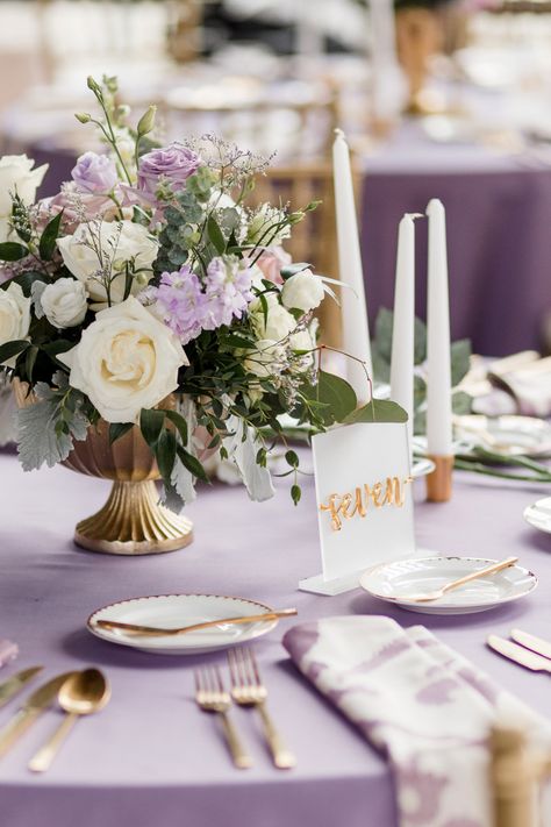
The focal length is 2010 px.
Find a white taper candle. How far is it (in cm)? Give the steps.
Position in the image: (351, 271)
Endpoints: (337, 129), (363, 401)
Apparent size = √((363 − 337)² + (401 − 129)²) = 273 px
True size ≈ 25.3 cm
Depth = focal length × true size ÷ apparent size = 2010 × 25.3 ÷ 273 = 186.3 cm
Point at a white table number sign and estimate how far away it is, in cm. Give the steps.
Position in the image: (360, 501)
Endpoints: (346, 590), (373, 422)
Apparent size = √((373 − 346)² + (590 − 422)²) = 170 px
True size ≈ 15.0 cm
Depth = focal length × true size ÷ apparent size = 2010 × 15.0 ÷ 170 = 177.4 cm
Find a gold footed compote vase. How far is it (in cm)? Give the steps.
Position in the image: (126, 497)
Endpoints: (16, 380), (160, 553)
Apparent size = √((160 − 16)² + (553 − 380)²) = 225 px
True size ≈ 20.6 cm
Depth = focal length × true size ÷ apparent size = 2010 × 20.6 ÷ 225 = 184.0 cm
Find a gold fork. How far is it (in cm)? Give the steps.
Position in the image: (257, 699)
Endpoints: (233, 649), (287, 769)
Apparent size = √((287 − 233)² + (769 − 649)²) = 132 px
True size ≈ 10.0 cm
Depth = focal length × true size ÷ apparent size = 2010 × 10.0 ÷ 132 = 152.3 cm
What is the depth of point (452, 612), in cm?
167.6
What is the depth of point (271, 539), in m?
1.90
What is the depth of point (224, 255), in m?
1.64
